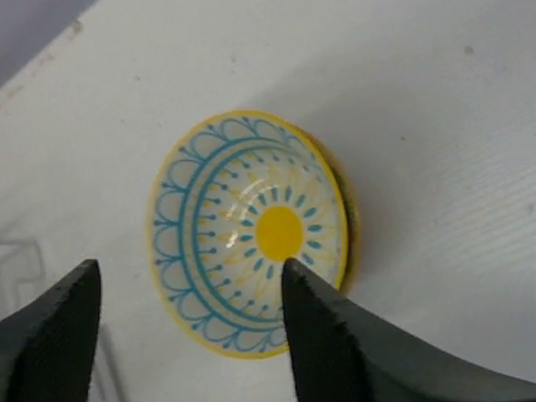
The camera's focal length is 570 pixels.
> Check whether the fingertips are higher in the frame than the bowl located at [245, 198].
no
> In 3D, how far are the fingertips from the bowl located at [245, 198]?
18.8 centimeters
